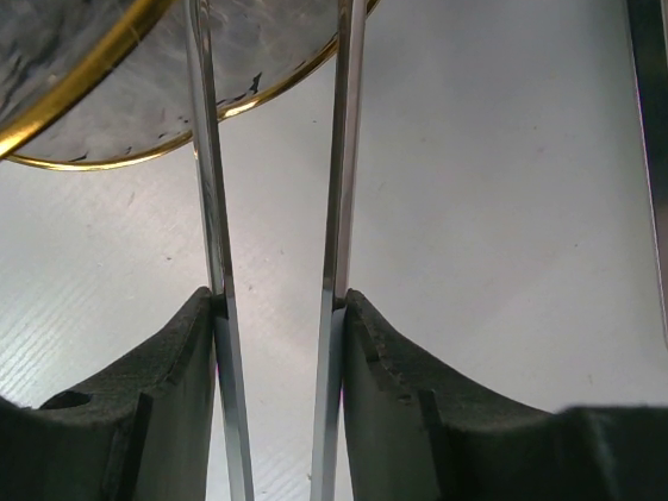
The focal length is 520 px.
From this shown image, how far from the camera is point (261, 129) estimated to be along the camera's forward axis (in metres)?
0.195

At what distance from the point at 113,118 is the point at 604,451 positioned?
133 millimetres

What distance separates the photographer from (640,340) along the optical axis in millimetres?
247

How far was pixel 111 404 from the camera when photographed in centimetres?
6.8

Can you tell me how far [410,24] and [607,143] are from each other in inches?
3.56

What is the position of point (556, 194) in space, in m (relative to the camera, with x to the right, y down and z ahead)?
(0.089, -0.023, 0.214)

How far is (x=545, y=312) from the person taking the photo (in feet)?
0.779

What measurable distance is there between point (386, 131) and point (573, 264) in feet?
0.331

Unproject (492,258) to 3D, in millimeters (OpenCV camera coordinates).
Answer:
(67, 3, 225)

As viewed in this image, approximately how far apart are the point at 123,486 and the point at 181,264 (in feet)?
0.559

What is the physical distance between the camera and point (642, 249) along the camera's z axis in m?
0.227

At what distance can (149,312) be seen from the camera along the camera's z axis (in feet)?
0.745

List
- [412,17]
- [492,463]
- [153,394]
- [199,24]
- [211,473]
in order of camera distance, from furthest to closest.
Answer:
1. [211,473]
2. [412,17]
3. [199,24]
4. [153,394]
5. [492,463]

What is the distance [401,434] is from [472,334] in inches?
7.01

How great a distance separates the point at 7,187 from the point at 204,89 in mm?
127

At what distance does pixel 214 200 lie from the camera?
13.6cm

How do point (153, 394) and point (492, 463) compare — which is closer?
point (492, 463)

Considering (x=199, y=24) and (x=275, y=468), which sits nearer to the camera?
(x=199, y=24)

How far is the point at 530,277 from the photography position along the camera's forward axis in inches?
9.05

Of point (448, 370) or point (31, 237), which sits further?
point (31, 237)

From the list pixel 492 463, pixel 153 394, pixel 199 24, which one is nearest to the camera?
pixel 492 463

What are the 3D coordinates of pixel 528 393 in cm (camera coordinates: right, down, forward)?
(9.3, 6.9, 25.7)

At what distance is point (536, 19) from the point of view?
18.5 centimetres
